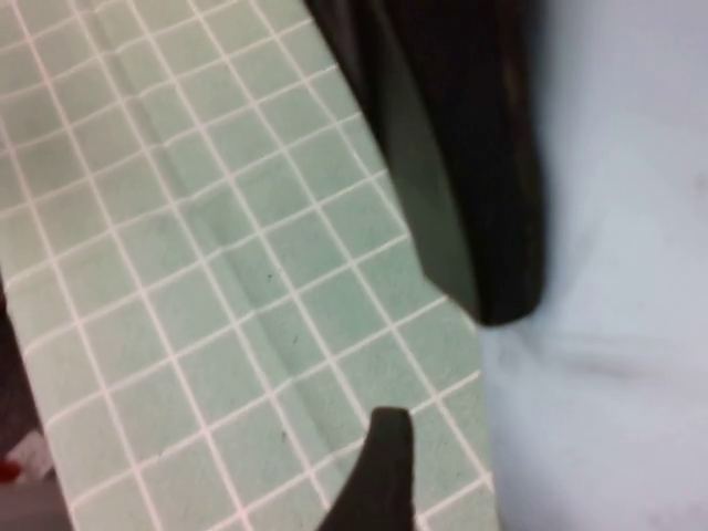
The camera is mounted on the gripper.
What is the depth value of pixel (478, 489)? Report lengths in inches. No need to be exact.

13 inches.

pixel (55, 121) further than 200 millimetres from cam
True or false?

True.

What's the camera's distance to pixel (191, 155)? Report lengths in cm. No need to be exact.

42 centimetres.

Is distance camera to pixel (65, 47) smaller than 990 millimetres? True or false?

True.

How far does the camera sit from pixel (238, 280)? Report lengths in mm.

377 millimetres.

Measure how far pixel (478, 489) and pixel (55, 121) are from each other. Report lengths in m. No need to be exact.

0.34 metres.

